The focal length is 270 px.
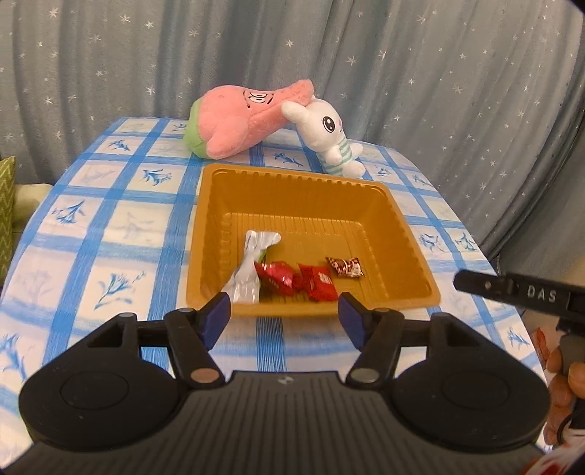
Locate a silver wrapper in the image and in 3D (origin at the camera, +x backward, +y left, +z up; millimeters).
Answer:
(250, 267), at (-294, 38, -39)

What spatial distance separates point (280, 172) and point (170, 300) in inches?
8.46

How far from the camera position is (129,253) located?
0.30 meters

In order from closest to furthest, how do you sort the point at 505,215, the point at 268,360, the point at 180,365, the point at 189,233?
the point at 180,365, the point at 268,360, the point at 189,233, the point at 505,215

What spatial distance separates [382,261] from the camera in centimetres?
36.3

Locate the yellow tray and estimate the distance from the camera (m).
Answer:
(387,204), 0.377 m

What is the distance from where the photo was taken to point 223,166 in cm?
34.5

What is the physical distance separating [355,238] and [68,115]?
2.666 feet

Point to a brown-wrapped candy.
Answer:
[346, 266]

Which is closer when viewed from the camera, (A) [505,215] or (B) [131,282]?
(B) [131,282]

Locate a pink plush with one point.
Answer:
(248, 121)

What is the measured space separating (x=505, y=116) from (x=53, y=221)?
132.8 centimetres

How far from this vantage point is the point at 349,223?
417mm

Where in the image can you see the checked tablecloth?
[121,204]

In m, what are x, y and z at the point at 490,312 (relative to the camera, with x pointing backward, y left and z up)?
(-0.346, -0.343, -0.135)

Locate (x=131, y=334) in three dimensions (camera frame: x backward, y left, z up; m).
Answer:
(-0.075, 0.051, -0.034)

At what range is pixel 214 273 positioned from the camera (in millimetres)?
284

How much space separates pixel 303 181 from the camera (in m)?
0.37

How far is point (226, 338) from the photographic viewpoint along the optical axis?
10.02 inches

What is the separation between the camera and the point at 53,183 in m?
0.66

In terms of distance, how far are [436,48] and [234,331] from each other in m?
0.85

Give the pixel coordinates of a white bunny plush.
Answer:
[329,135]

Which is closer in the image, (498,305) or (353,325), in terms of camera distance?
(353,325)
